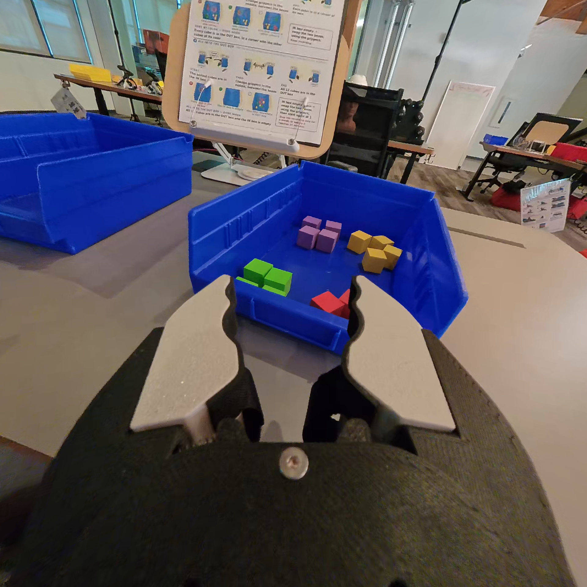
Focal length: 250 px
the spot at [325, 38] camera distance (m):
0.46
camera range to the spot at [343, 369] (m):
0.07
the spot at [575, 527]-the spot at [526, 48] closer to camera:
spot at [575, 527]
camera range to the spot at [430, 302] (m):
0.20
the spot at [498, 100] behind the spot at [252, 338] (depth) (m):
4.76
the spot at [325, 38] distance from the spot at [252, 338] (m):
0.58
